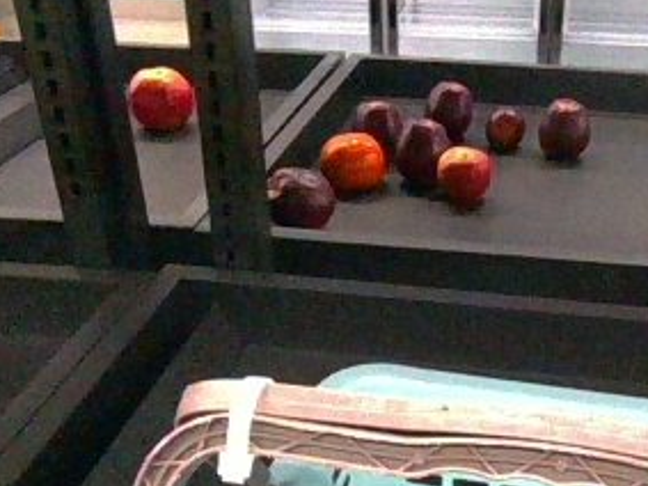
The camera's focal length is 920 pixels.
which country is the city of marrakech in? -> morocco
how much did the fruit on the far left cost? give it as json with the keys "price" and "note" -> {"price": null, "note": "can't tell the price from a photo"}
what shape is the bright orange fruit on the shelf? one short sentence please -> it's round, like a slightly squashed ball.
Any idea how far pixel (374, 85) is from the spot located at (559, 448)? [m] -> approx. 1.438 m
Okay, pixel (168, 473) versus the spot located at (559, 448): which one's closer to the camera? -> the spot located at (559, 448)
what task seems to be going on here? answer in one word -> picking
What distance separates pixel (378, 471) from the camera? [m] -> approx. 0.308 m
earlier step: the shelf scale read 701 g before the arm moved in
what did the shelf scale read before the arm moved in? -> 701 g
